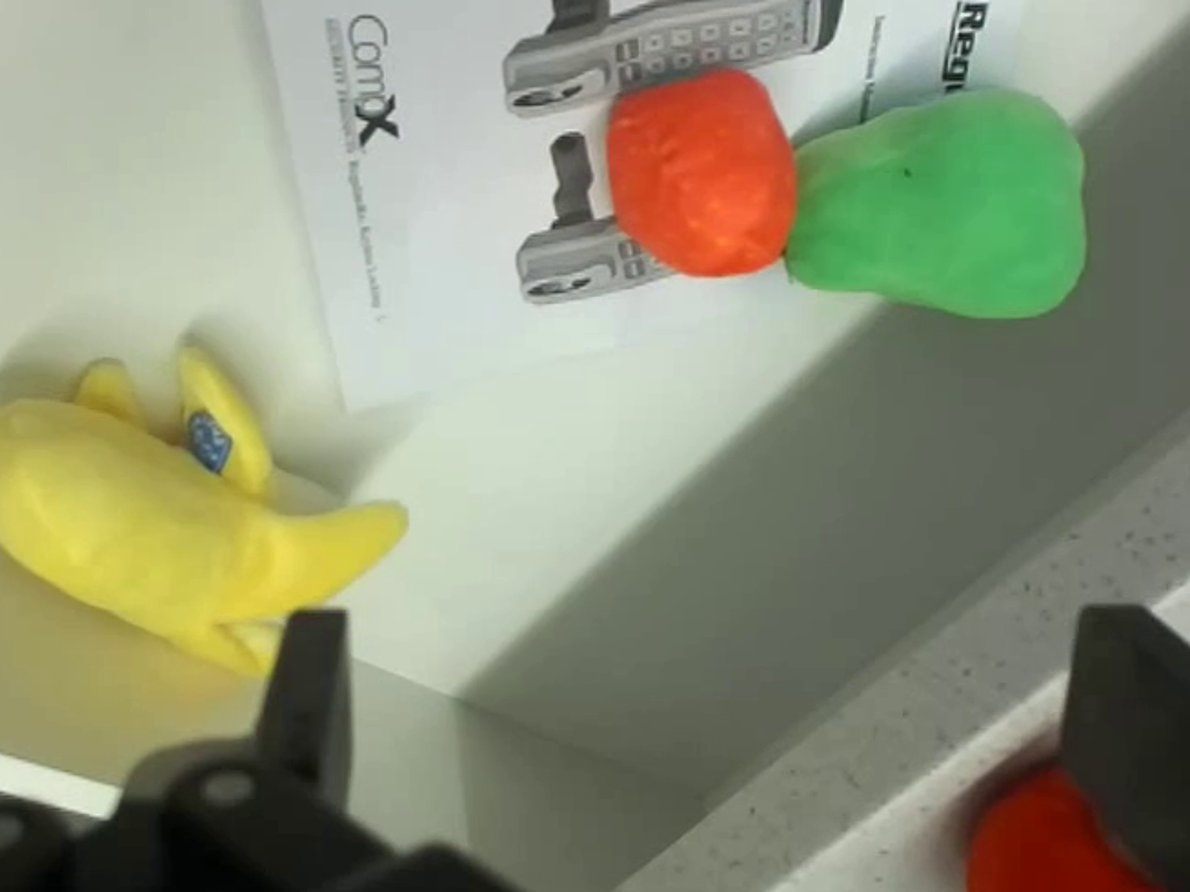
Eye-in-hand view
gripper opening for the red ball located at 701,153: 48 millimetres.
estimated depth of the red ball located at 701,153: 343 millimetres.
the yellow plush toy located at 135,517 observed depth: 363 millimetres.
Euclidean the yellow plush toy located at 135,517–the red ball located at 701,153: 178 millimetres.
